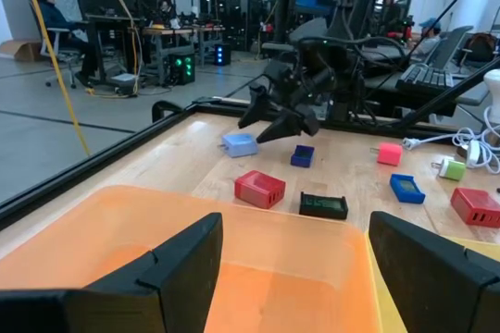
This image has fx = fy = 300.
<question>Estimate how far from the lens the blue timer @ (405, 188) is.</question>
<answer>451mm from the camera.</answer>
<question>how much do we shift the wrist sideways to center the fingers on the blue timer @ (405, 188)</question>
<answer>Best guess: 195mm to the right.</answer>
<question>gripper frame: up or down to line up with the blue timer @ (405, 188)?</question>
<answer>The gripper should go down.</answer>
